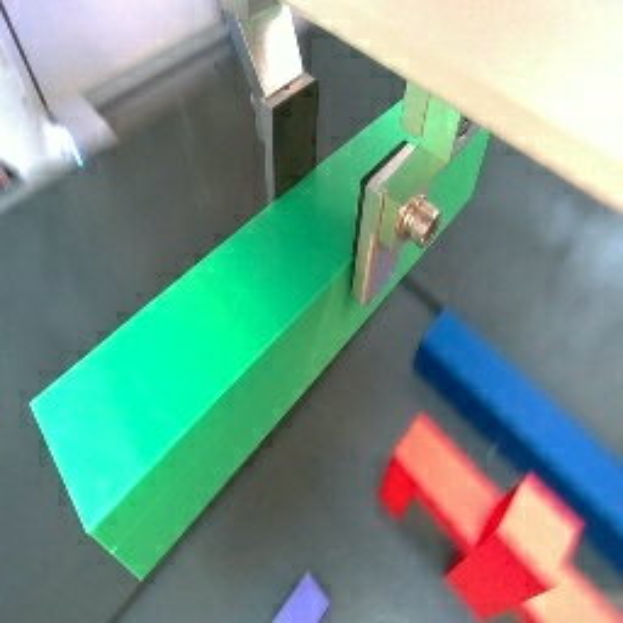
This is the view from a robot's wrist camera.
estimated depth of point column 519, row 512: 8 inches
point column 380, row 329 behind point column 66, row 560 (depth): 5 inches
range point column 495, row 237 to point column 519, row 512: 9 inches
